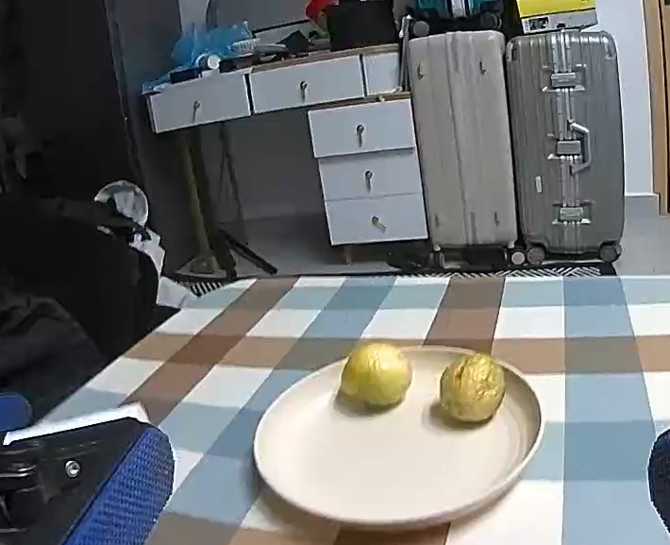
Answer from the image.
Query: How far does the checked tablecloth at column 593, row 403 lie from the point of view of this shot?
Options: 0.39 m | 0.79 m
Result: 0.39 m
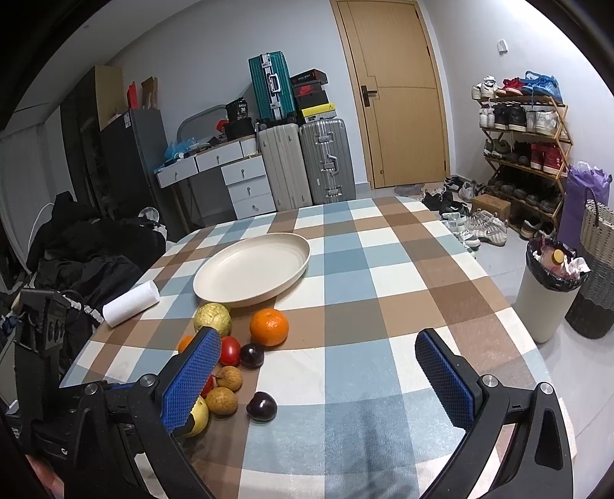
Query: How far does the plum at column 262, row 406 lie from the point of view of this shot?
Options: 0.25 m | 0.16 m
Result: 0.16 m
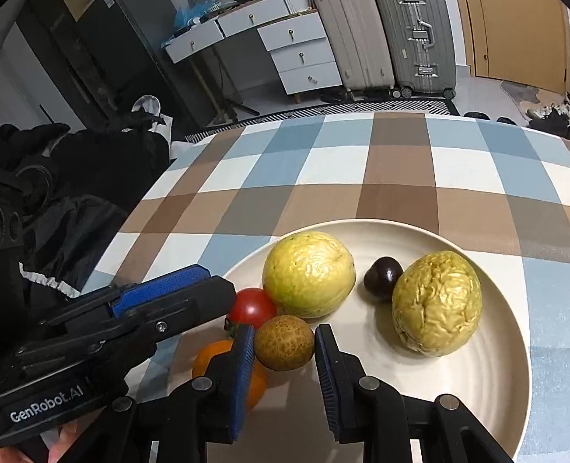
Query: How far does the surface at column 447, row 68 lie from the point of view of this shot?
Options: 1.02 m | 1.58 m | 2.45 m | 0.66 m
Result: 1.02 m
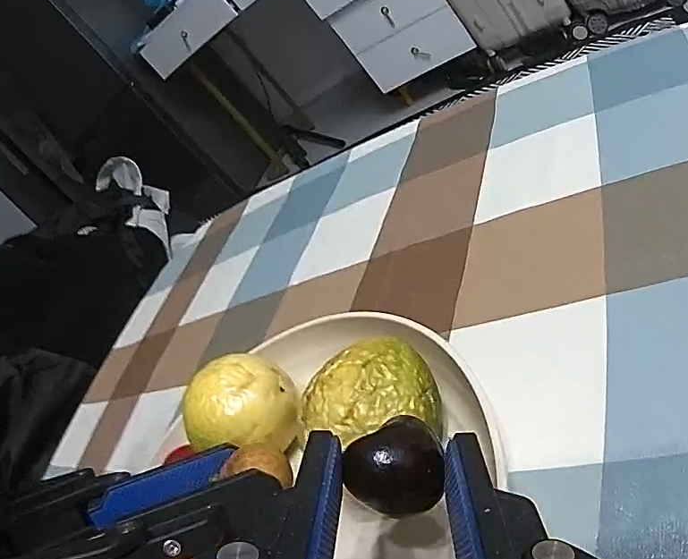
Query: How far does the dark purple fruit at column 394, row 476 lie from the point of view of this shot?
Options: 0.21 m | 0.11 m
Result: 0.11 m
